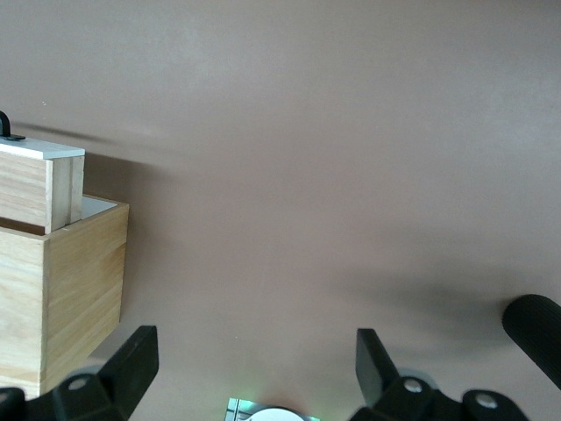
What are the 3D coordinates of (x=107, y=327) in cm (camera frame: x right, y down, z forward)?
(-32.9, 21.7, 63.2)

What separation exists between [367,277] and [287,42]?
1.356 feet

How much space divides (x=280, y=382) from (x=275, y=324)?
0.135m

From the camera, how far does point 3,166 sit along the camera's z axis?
0.481m

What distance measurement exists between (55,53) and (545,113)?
782mm

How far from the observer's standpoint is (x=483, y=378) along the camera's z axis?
0.638m

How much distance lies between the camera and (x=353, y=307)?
62.3 cm

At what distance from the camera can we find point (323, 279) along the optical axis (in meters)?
0.614

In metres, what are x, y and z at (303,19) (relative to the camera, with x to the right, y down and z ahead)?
(0.032, -0.289, 0.507)

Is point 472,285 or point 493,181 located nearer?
point 493,181

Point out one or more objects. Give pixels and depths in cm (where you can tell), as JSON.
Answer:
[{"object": "drawer", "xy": [39, 189]}, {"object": "box", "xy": [62, 289], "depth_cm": 47.1}]

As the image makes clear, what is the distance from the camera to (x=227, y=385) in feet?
2.273

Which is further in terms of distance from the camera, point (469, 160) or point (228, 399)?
point (228, 399)

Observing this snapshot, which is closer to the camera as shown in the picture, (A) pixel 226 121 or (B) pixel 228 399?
(A) pixel 226 121

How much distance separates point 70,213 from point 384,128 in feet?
1.589

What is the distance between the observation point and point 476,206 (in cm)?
55.7

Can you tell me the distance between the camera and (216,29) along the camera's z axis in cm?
52.1

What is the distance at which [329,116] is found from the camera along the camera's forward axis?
540 millimetres
